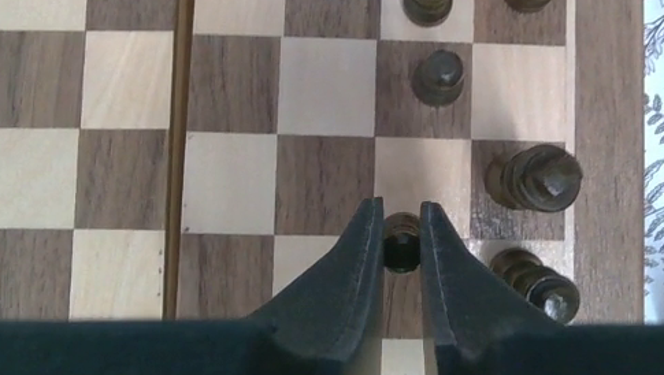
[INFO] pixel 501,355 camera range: 34 millimetres
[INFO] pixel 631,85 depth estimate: 174 millimetres
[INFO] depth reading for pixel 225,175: 187 millimetres
